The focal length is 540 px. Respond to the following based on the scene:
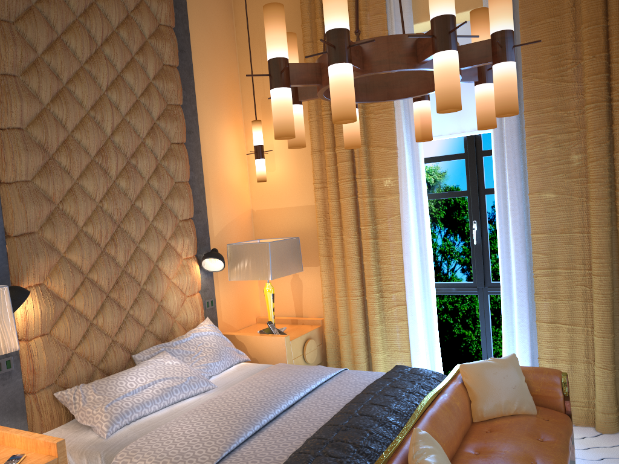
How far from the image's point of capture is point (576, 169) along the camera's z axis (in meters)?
3.56

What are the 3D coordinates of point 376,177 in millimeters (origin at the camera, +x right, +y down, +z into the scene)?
(527, -520, 4225)

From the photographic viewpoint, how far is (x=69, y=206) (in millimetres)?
3228

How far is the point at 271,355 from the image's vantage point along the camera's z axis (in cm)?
422

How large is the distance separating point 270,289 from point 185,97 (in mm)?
1674

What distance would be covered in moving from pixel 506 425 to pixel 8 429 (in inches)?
100

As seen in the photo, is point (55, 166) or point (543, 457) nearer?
point (543, 457)

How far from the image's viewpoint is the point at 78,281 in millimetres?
3257

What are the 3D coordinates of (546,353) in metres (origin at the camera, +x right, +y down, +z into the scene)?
(1.67, 0.78, 3.76)

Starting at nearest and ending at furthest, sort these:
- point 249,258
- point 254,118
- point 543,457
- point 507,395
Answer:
point 543,457
point 507,395
point 249,258
point 254,118

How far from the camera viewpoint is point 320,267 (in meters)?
4.50

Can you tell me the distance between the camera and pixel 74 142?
10.8 feet

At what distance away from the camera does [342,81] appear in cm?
187

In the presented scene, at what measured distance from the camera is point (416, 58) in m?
2.02

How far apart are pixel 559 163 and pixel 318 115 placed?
1.87m

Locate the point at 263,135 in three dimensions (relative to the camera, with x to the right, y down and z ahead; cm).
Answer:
(-42, -98, 489)

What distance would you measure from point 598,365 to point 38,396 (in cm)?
347

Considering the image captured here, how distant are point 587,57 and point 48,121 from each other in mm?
3334

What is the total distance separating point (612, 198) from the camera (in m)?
3.45

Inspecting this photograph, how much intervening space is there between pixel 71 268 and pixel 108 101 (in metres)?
1.13

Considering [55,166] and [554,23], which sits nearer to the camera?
[55,166]

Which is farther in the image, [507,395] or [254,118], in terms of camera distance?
[254,118]

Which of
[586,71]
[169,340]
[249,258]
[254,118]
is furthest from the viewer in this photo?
[254,118]
